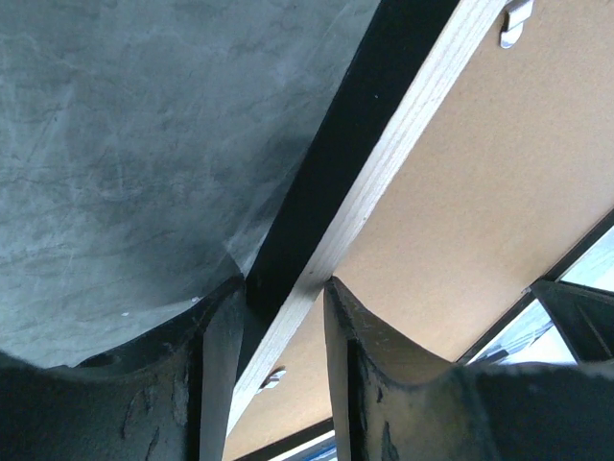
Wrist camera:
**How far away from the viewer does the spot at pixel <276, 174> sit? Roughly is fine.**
12 centimeters

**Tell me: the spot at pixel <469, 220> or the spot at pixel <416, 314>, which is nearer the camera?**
the spot at pixel <469, 220>

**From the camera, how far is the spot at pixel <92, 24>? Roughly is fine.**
7 centimeters

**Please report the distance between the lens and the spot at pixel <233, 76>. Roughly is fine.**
9 centimeters

